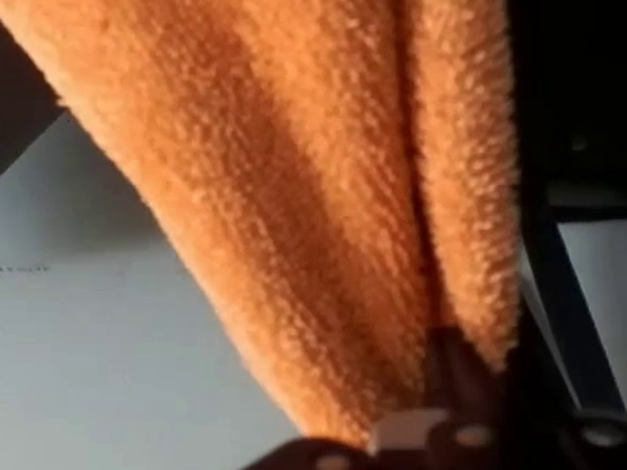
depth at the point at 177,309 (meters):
0.66
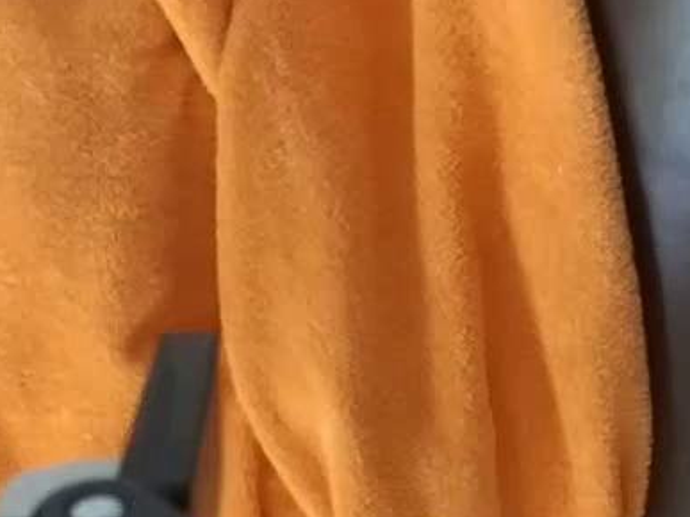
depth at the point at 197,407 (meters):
0.14
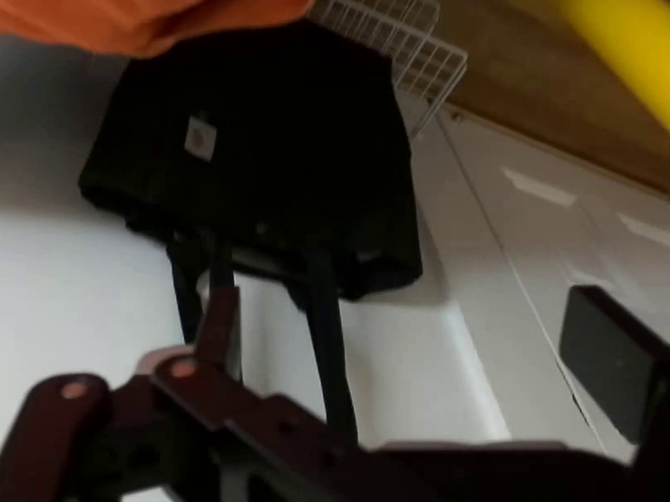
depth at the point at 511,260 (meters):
1.02
